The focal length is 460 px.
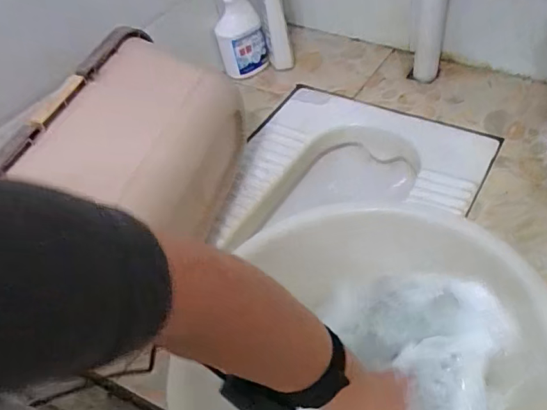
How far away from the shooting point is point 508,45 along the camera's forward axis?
34.17 inches

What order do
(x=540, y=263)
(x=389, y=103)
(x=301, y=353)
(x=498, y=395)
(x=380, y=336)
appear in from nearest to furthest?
(x=301, y=353), (x=498, y=395), (x=380, y=336), (x=540, y=263), (x=389, y=103)

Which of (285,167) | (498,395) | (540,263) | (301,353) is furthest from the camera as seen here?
(285,167)

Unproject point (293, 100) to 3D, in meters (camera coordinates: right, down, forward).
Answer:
(0.048, -0.197, 0.935)

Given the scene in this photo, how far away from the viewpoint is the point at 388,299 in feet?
1.698

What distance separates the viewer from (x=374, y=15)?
100.9 cm

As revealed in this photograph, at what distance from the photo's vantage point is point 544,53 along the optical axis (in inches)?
33.05

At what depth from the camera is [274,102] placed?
949 mm

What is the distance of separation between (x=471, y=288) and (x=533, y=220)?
24.5 cm

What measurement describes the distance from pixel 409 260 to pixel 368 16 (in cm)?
68.4

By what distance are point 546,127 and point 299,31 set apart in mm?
596

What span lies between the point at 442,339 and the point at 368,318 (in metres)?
0.089

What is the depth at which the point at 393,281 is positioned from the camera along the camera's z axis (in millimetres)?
521

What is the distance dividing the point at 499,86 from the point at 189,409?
78.9 cm

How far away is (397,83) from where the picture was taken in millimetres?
918

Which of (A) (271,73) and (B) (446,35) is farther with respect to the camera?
(A) (271,73)

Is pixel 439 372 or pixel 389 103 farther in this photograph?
pixel 389 103

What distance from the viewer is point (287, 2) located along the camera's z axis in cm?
108.0

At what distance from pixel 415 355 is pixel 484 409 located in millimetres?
93

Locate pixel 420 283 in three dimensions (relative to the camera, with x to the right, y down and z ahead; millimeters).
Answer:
(174, 91, 509)

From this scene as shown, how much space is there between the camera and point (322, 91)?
3.112 ft

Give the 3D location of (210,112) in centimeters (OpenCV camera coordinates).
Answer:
(-7.7, -11.9, 66.3)

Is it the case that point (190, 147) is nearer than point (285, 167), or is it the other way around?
point (190, 147)
